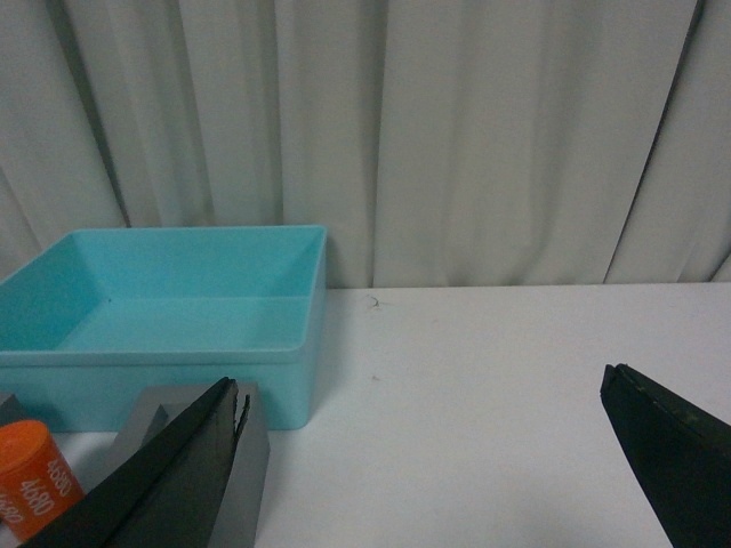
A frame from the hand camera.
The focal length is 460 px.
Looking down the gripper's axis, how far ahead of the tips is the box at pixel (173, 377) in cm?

20.5 centimetres.

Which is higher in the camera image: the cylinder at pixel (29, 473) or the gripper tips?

The gripper tips.

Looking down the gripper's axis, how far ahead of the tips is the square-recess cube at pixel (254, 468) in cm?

14.4 centimetres.

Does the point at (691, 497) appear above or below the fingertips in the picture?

Below.

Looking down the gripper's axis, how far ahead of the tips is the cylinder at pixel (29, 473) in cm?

11.7 centimetres.

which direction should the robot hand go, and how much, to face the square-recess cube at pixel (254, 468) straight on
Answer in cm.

9.2 centimetres to the left, 22.0 centimetres down.

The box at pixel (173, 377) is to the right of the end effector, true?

No.

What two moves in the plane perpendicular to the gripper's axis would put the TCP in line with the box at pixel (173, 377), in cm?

16.8 centimetres to the left, 18.6 centimetres down.

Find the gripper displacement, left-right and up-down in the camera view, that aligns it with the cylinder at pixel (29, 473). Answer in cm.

23.2 centimetres to the left, 19.1 centimetres down.

